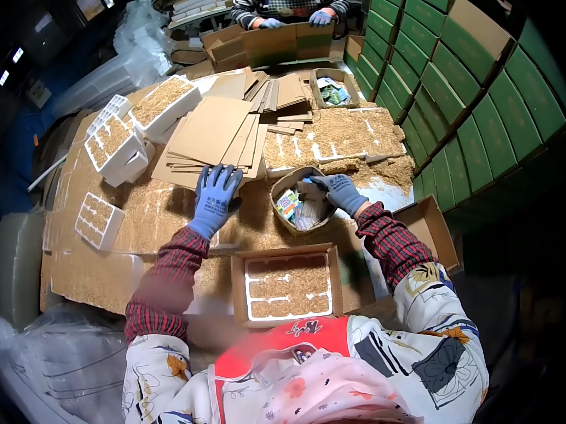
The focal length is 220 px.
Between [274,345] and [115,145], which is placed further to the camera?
[115,145]

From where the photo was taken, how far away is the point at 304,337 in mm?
297

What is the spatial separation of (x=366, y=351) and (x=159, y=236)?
0.705m

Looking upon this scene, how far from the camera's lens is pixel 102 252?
654mm

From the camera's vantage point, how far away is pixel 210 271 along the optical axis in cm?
68.7

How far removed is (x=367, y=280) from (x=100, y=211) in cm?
101.6

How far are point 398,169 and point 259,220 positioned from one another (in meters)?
0.557

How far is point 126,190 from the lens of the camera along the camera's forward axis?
0.712m

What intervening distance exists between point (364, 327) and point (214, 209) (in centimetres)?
37.6

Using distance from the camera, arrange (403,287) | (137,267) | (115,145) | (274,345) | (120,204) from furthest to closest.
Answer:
(120,204), (137,267), (115,145), (403,287), (274,345)

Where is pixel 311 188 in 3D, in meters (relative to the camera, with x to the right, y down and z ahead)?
(0.082, -0.068, 0.628)

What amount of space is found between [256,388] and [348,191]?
0.459 m

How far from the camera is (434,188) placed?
1.909 feet

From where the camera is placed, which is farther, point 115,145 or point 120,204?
point 120,204

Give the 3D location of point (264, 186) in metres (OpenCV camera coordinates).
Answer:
(-0.064, -0.090, 0.762)

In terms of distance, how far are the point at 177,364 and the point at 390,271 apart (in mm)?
425

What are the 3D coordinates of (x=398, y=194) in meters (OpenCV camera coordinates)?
(0.449, -0.065, 0.750)

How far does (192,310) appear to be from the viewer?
669 mm

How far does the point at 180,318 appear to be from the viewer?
31.1 cm

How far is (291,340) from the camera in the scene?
0.289 metres

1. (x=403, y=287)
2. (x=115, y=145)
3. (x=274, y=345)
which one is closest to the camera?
(x=274, y=345)

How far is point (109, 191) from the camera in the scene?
72.9cm

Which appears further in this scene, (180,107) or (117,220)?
(117,220)
